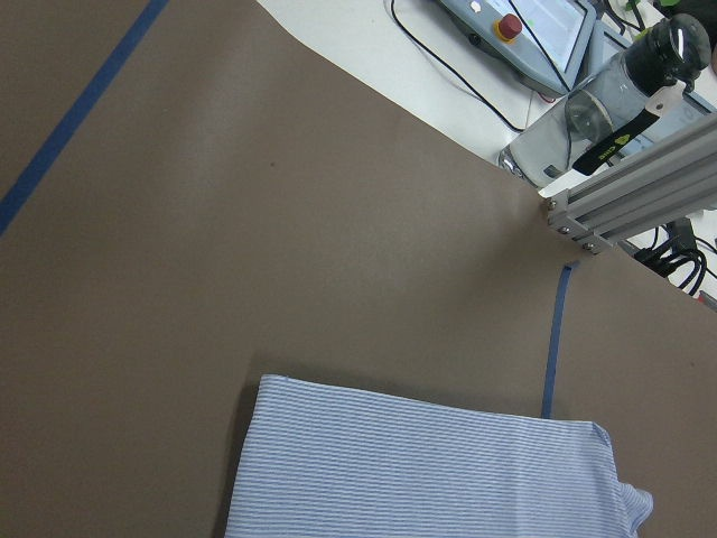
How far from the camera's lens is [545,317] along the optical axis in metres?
0.451

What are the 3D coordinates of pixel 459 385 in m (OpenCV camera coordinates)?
(0.075, 0.084, 0.389)

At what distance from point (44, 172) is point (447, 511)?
0.330 m

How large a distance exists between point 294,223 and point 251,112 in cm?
8.8

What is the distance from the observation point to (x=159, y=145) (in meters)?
0.337

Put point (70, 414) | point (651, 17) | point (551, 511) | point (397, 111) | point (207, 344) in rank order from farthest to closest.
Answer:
point (651, 17) → point (397, 111) → point (551, 511) → point (207, 344) → point (70, 414)

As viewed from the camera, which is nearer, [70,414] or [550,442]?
[70,414]

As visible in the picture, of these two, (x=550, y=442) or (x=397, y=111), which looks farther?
(x=397, y=111)

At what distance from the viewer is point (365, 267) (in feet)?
1.255

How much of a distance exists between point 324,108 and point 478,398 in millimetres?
253

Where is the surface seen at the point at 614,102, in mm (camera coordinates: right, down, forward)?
(247, -164, 503)

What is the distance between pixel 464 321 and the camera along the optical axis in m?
0.409

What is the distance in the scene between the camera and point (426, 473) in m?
0.354

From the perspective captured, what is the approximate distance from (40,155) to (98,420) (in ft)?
0.513

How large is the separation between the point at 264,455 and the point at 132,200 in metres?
0.174

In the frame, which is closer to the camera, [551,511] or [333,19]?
[551,511]

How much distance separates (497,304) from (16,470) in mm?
340

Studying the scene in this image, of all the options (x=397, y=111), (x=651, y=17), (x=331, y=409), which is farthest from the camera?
(x=651, y=17)

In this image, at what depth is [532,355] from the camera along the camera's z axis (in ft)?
1.412

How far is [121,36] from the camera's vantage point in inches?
13.71

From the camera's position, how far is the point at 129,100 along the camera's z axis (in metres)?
0.337

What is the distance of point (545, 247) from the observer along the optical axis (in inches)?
18.76

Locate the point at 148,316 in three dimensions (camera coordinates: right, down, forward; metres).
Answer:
(-0.122, 0.026, 0.303)
